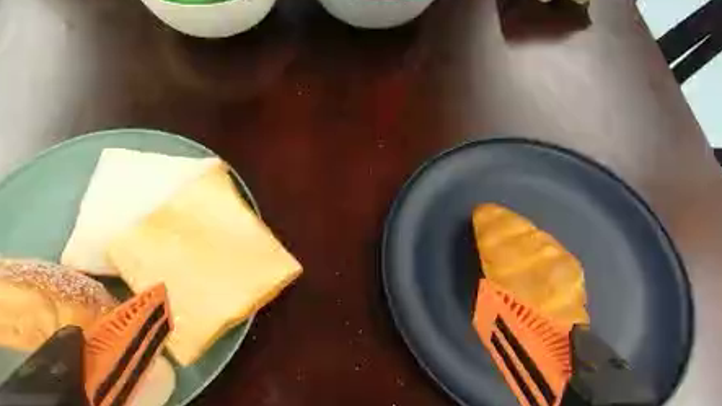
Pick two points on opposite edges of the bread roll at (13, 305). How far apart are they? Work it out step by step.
Real span: about 5.8 cm
Edges: (10, 345), (17, 259)
Span in pixels = sqrt((17 - 10)^2 + (345 - 259)^2) = 86 px
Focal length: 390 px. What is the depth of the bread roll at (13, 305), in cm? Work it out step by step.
Distance from the camera = focal length * real span / span in pixels = 390 * 5.8 / 86 = 26.3 cm
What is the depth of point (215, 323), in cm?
28.1
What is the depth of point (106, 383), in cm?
12.6
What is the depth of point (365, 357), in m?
0.309
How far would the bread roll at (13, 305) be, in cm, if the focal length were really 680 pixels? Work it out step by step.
Distance from the camera = focal length * real span / span in pixels = 680 * 5.8 / 86 = 45.9 cm
